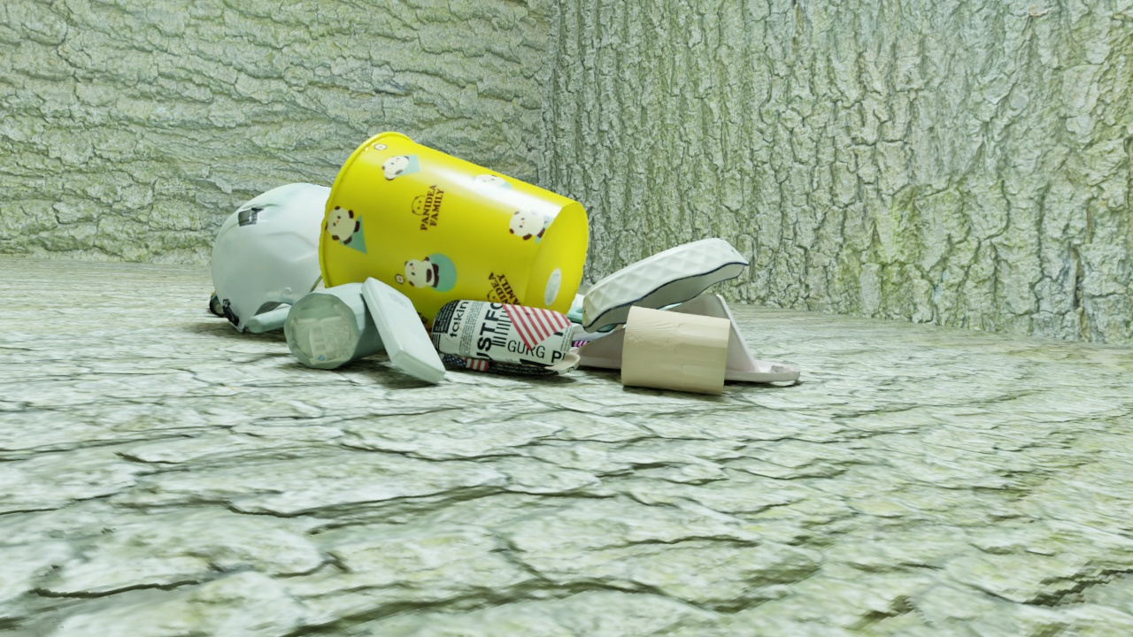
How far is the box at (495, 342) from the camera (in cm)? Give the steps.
Endpoints: (431, 340), (577, 355)
Real size ≈ 15.9 cm
Size in pixels = √((577 − 431)² + (355 − 340)²) = 147 px
Focal length ≈ 810 px
Depth = focal length × real size ÷ size in pixels = 810 × 15.9 ÷ 147 = 87.6 cm
